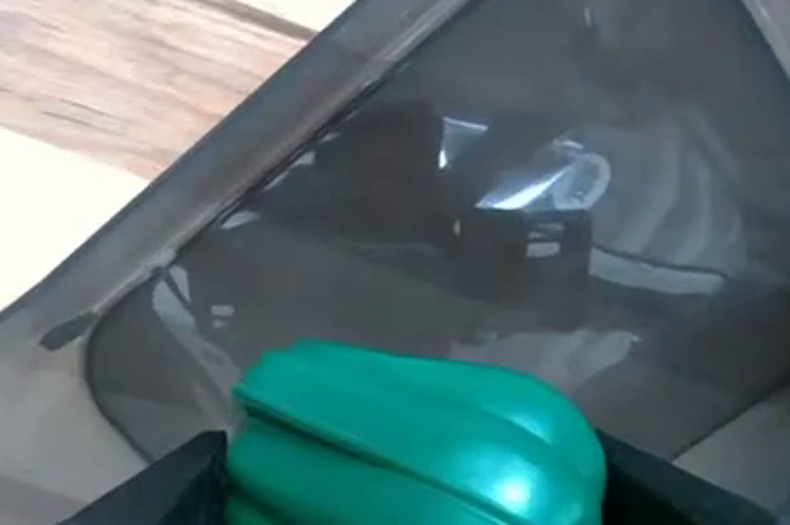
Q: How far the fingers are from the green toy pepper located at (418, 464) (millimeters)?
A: 25 millimeters.
